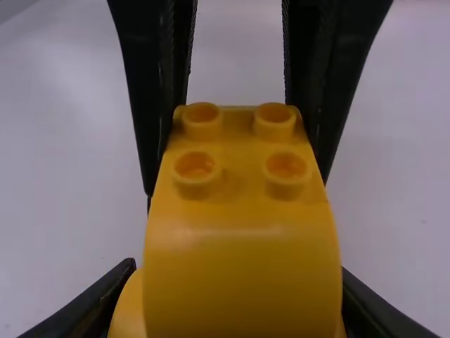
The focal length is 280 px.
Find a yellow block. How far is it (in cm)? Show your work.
Pixel: (242, 260)
Edge pixels: (148, 220), (332, 220)
Span in the image = 332 − 148 = 184 px
True span ≈ 3.2 cm
Depth = focal length × true span / span in the image = 280 × 3.2 / 184 = 4.9 cm
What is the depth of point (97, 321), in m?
0.059
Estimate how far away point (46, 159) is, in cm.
14.6
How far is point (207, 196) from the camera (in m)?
0.050
